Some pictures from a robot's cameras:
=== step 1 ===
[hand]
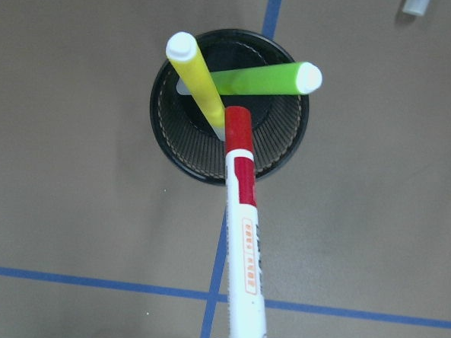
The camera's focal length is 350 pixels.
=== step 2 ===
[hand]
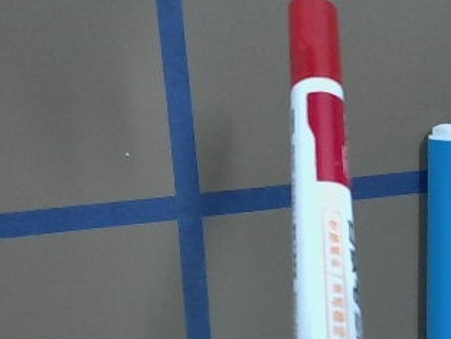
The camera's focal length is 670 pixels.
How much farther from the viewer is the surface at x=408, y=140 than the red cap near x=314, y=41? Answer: 11.3 centimeters.
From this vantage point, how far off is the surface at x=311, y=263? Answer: 14.2 centimeters.
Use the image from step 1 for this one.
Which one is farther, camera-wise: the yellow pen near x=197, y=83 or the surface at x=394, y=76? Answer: The surface at x=394, y=76.
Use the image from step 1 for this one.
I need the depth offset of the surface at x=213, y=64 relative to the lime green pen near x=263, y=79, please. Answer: 8.2 centimeters.
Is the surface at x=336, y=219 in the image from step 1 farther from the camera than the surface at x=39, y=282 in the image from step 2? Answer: Yes.
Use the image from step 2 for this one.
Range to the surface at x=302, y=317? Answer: 13.8 centimeters.
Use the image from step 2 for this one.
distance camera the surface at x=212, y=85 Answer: 27.5 centimeters.
